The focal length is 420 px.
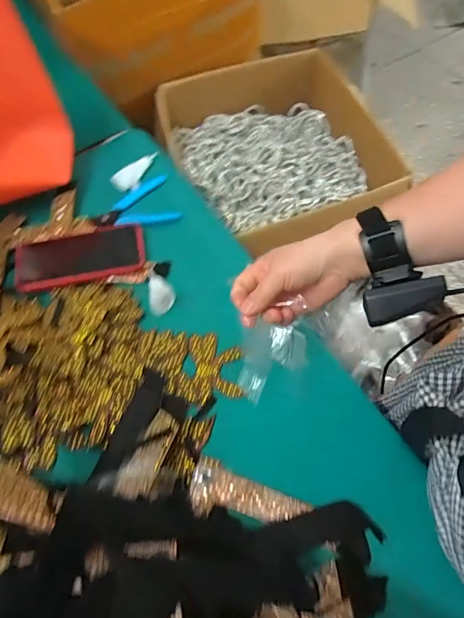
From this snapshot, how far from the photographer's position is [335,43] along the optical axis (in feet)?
3.776

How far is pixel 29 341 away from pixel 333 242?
1.226 feet

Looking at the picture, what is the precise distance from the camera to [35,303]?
0.543 metres

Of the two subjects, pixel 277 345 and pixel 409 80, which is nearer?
pixel 277 345

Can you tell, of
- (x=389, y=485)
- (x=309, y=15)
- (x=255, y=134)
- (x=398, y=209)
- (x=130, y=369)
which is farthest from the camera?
(x=309, y=15)

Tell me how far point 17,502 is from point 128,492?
0.089 meters

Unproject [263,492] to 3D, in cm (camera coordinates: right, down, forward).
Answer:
(3.1, 18.5, 42.5)

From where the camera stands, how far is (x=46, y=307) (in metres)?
0.539

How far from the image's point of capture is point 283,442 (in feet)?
1.545

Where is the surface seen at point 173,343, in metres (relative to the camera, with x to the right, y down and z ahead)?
(-0.071, 0.042, 0.510)

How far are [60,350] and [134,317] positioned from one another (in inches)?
3.72

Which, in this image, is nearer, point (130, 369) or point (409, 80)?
point (130, 369)

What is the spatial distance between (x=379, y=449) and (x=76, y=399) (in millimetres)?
341

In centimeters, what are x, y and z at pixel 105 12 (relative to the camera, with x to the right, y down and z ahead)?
(-21.3, -49.8, 71.0)

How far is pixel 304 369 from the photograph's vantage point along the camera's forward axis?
1.627 ft

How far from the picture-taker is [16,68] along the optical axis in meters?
0.523

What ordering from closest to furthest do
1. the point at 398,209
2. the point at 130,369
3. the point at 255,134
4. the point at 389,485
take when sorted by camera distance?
the point at 398,209 → the point at 389,485 → the point at 130,369 → the point at 255,134

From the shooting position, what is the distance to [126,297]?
54.2cm

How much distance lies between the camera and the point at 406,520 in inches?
16.62

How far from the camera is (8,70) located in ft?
1.700

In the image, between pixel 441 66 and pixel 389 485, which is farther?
pixel 441 66

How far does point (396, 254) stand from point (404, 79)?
1607mm

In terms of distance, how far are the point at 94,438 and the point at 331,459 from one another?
0.259 meters
